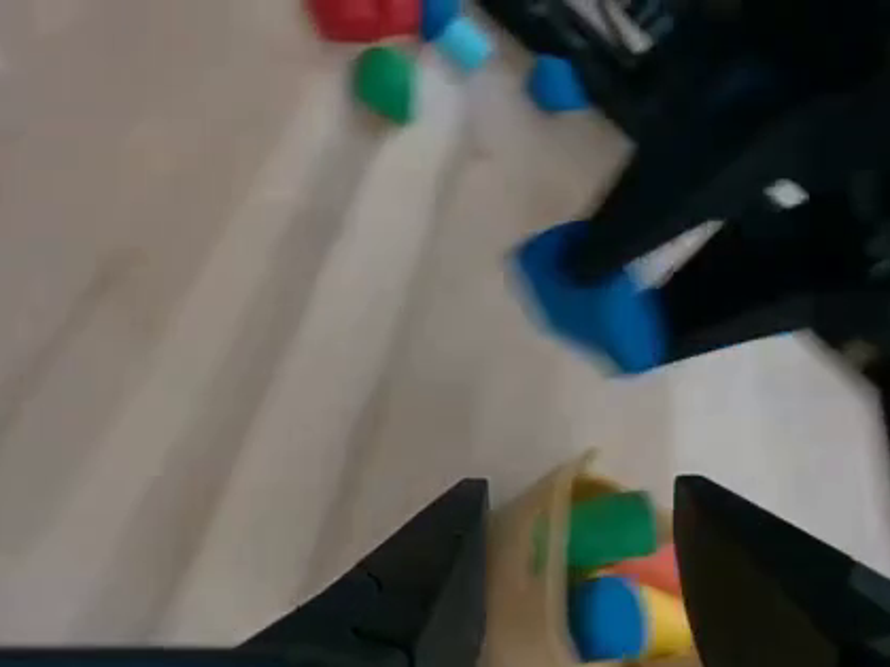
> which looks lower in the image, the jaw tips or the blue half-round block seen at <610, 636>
the blue half-round block seen at <610, 636>
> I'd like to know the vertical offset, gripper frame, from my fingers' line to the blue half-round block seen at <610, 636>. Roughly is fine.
down 12 cm
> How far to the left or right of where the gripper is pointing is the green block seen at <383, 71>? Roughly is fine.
left 8 cm
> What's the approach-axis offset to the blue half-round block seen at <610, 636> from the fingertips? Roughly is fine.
approximately 11 cm
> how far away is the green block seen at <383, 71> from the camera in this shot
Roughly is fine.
approximately 37 cm
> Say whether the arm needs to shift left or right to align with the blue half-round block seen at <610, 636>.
right
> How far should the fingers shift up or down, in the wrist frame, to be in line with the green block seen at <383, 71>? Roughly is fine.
up 8 cm
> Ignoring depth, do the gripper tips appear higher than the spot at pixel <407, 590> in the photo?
yes
